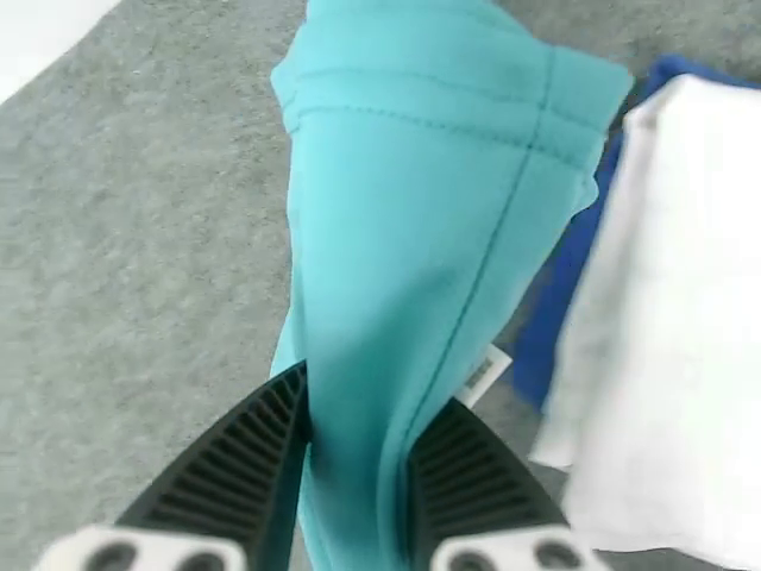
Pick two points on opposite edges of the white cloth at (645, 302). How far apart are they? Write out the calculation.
True size ≈ 16.7 cm
Endpoints: (645, 102), (645, 548)
Apparent size = 548 − 102 = 446 px
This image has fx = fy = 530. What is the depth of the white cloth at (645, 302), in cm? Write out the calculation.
Distance = focal length × true size / apparent size = 530 × 16.7 / 446 = 19.8 cm
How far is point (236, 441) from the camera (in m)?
0.098
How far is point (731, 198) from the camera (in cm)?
18.9
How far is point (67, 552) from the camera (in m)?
0.070
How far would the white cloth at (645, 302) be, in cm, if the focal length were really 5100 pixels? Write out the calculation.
Distance = focal length × true size / apparent size = 5100 × 16.7 / 446 = 191.0 cm
